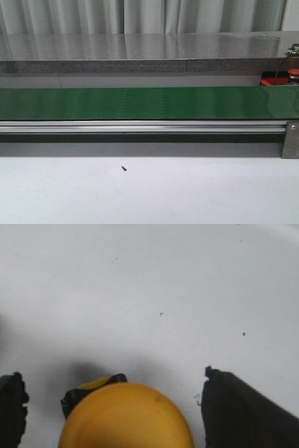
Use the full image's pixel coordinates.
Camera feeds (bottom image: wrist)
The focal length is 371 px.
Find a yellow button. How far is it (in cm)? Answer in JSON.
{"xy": [126, 447], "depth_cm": 10.3}
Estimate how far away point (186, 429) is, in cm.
10.7
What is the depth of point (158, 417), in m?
0.106
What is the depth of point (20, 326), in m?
0.179
